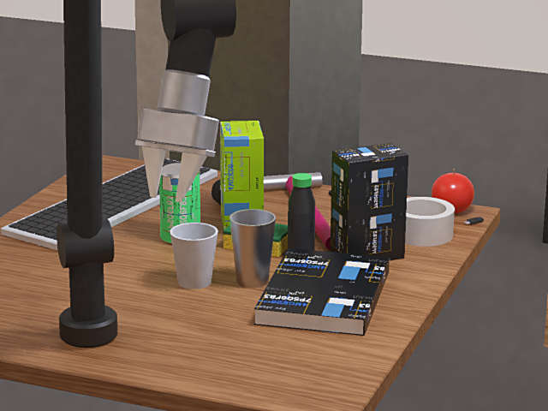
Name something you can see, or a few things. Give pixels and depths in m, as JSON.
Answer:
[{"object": "cup", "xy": [193, 253], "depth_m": 2.328}, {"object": "bottle", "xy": [301, 214], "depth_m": 2.432}]

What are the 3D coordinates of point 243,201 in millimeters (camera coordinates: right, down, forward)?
(-50, -6, 2547)

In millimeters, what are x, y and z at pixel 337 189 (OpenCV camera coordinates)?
(100, -25, 2429)

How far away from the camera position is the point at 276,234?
97.72 inches

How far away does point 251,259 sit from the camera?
234.1 cm

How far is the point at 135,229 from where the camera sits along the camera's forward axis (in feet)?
8.49

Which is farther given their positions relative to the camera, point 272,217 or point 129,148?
point 129,148

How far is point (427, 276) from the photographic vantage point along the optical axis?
7.906 feet

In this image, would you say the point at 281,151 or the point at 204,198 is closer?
the point at 204,198

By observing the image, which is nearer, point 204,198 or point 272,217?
point 272,217

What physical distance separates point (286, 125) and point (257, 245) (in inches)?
57.67

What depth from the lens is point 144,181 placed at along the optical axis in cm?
275.7

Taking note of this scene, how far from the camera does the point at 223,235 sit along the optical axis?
2.50m

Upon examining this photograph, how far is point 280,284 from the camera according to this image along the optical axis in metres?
2.31

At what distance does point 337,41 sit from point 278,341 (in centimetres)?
196.4

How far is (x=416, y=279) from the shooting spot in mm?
2397

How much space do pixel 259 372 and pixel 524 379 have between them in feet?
7.14

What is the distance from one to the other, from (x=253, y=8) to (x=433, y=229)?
1326 mm
